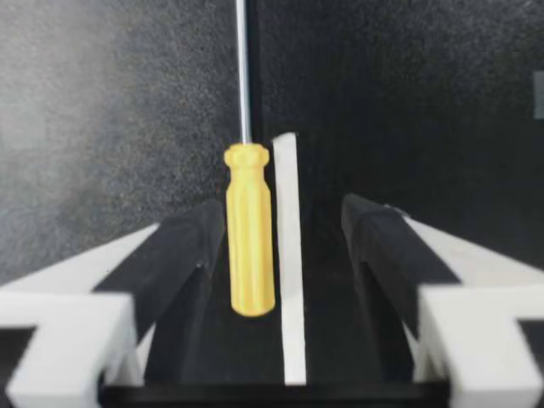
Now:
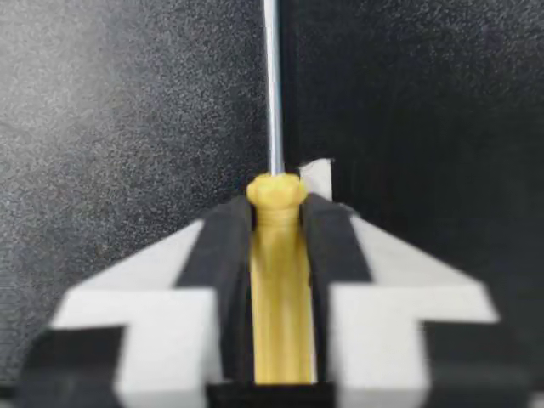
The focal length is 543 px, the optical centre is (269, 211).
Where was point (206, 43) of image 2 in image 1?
[202, 49]
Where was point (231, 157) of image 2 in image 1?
[221, 133]
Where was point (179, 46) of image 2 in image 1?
[182, 51]
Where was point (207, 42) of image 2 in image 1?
[203, 48]
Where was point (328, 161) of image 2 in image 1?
[293, 134]
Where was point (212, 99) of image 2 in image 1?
[206, 90]
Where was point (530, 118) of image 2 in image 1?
[442, 101]
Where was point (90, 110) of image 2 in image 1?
[116, 99]
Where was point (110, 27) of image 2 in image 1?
[131, 38]
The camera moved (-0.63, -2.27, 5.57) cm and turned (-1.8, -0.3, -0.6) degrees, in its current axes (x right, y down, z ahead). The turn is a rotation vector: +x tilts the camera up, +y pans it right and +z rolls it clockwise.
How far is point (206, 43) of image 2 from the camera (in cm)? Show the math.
In image 1: (202, 49)
Lens distortion: small
Without the rotation = (202, 49) rotated by (1.8, 0.3, 0.6) degrees = (206, 30)
Shift in y = 30 − 43 = -13 px
Pixels from centre = 30 − 211 = -181 px
Depth = (focal length × move down − pixels from centre × move ahead) / shift = (543 × (-2.27) − (-181) × 5.57) / (-13) = (-1232.61 − (-1008.17)) / (-13) = -224.44 / (-13) = 17.3 cm
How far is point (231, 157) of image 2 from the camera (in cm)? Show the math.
In image 1: (221, 133)
Lens distortion: small
Without the rotation = (221, 133) rotated by (1.8, 0.3, 0.6) degrees = (225, 115)
Shift in y = 115 − 157 = -42 px
Pixels from centre = 115 − 211 = -96 px
Depth = (focal length × move down − pixels from centre × move ahead) / shift = (543 × (-2.27) − (-96) × 5.57) / (-42) = (-1232.61 − (-534.72)) / (-42) = -697.89 / (-42) = 16.6 cm
